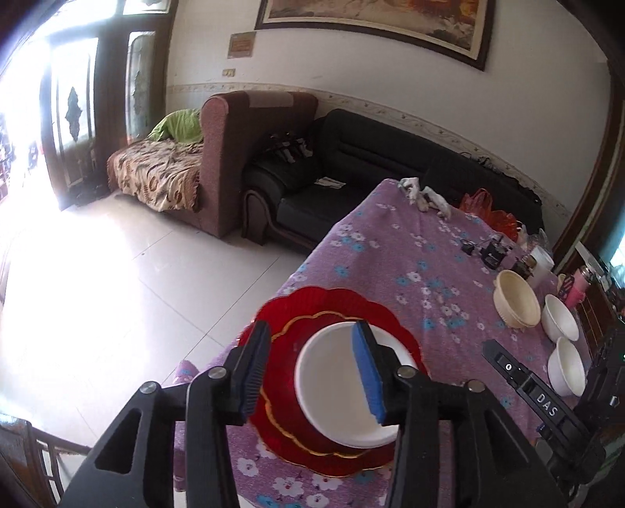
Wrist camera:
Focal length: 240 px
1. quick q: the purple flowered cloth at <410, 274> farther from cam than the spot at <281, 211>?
No.
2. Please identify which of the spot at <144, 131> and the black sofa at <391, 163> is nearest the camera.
black sofa at <391, 163>
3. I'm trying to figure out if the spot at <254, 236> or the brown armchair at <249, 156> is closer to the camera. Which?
brown armchair at <249, 156>
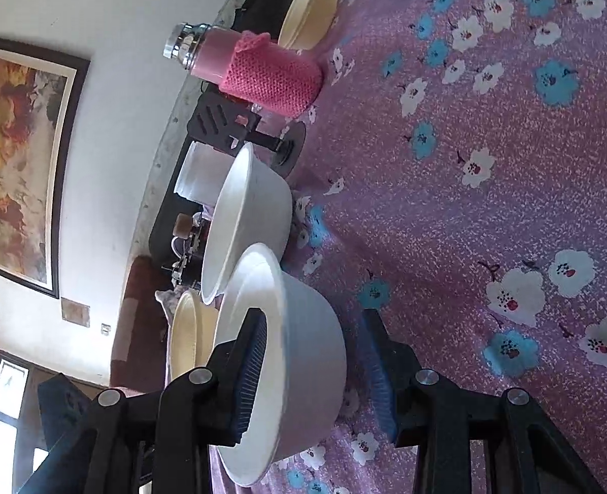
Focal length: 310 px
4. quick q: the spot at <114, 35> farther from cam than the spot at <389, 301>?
Yes.
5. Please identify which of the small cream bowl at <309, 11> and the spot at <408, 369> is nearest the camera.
spot at <408, 369>
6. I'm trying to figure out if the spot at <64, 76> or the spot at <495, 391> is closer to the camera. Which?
spot at <495, 391>
